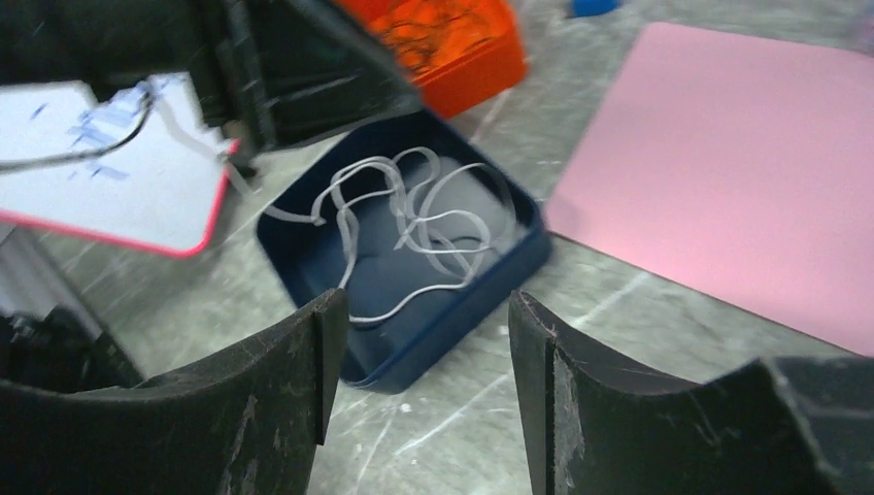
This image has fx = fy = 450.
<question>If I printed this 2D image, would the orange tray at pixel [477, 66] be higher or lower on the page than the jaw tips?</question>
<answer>higher</answer>
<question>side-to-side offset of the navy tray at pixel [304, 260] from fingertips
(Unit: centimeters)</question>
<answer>12.7 cm to the left</answer>
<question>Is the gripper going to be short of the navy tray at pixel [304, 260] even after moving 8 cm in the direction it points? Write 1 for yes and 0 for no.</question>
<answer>1</answer>
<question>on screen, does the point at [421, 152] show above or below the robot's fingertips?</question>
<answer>above</answer>
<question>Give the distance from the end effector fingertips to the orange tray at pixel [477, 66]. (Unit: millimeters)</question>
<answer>approx. 296 mm</answer>
